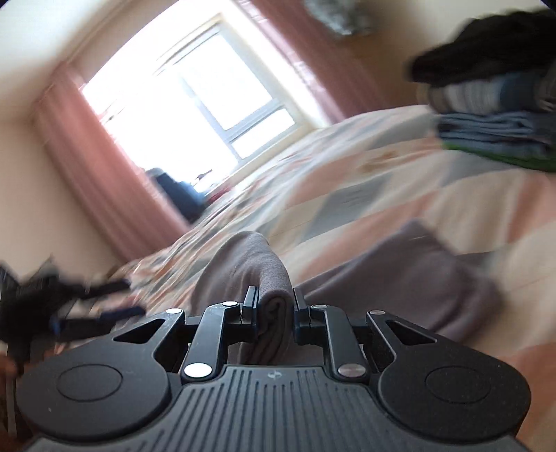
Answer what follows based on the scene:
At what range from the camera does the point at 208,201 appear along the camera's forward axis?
8.443 ft

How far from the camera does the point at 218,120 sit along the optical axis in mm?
2653

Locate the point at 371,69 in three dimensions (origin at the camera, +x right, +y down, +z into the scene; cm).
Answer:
(75.7, -130.0, 163.2)

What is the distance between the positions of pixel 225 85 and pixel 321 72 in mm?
1314

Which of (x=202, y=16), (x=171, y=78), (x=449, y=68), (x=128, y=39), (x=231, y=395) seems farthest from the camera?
(x=171, y=78)

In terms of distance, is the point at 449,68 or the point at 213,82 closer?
the point at 449,68

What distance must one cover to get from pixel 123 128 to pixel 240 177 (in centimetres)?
159.4

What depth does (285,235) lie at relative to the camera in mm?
527

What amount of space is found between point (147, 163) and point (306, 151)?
2260 millimetres

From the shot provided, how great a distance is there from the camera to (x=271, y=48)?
5.914ft

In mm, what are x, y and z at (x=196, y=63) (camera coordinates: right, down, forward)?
(-877, -1940, 2376)

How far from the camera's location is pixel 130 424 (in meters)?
0.035

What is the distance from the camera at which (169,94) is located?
8.105 ft

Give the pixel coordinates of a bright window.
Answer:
(194, 94)

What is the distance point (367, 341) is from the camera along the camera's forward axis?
81mm

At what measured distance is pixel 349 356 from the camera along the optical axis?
2.47 inches

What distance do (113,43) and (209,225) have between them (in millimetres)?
2262

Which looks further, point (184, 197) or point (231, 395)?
point (184, 197)
